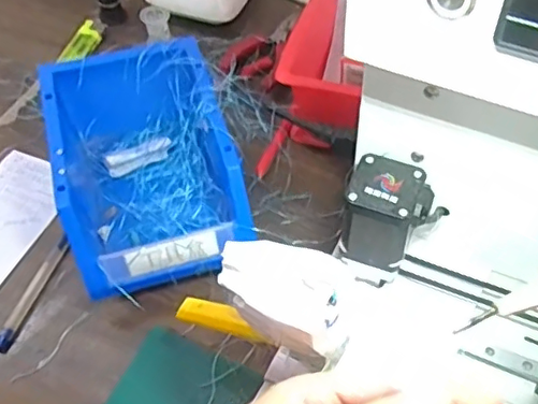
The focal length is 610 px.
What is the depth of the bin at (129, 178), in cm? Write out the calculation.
Edges: (122, 49), (170, 283)
True size ≈ 18.1 cm
Size in pixels = √((170 − 122)² + (283 − 49)²) = 239 px
Distance from the camera = focal length × true size ÷ size in pixels = 610 × 18.1 ÷ 239 = 46.2 cm
